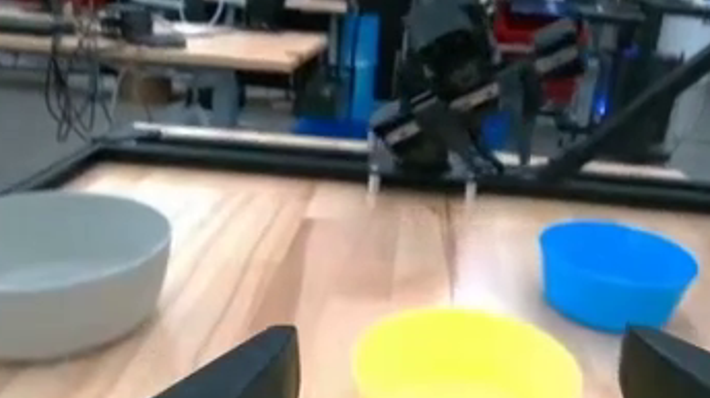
(1) Point to a yellow bowl.
Solution: (465, 392)
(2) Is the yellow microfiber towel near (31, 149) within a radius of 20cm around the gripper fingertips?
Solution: no yellow microfiber towel visible
